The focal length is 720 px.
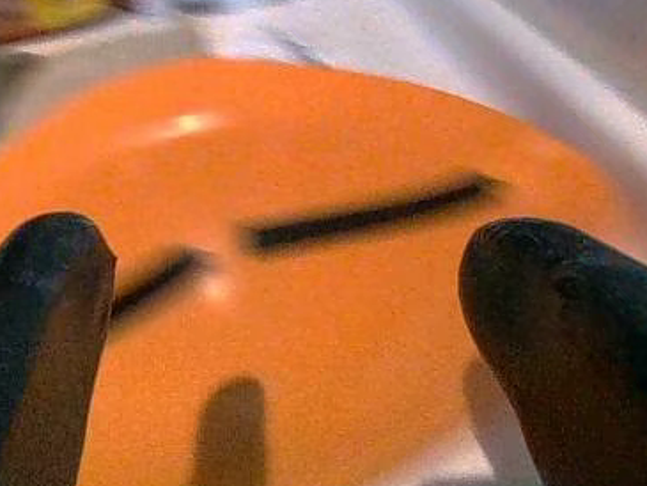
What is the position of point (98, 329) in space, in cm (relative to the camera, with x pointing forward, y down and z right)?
(9.3, 1.1, -3.0)

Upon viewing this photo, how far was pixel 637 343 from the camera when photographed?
0.238 feet

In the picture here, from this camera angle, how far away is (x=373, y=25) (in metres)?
0.361

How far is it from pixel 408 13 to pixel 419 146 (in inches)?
5.80

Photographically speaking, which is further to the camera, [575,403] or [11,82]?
[11,82]

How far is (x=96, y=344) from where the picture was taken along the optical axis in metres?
0.092

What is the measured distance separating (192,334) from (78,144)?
0.118 metres

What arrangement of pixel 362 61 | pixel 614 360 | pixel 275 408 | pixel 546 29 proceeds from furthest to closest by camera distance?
pixel 362 61 → pixel 546 29 → pixel 275 408 → pixel 614 360

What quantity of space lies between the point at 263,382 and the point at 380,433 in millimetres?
31

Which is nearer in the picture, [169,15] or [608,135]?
[608,135]

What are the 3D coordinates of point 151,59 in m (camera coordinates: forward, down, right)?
(0.365, -0.097, -0.091)

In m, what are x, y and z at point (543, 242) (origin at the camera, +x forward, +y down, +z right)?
(0.089, 0.000, 0.026)

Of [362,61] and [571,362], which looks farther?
[362,61]

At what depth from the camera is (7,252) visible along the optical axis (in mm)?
78

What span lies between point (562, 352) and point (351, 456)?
78 millimetres

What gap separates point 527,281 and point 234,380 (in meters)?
0.098

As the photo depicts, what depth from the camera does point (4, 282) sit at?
0.237 feet

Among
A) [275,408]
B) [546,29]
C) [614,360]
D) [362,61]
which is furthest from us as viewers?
[362,61]

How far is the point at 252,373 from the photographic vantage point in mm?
173

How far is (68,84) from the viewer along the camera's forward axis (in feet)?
1.152

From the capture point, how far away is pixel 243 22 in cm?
39.5

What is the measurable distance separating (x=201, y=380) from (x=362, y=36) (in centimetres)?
23.1

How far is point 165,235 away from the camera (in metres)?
0.221
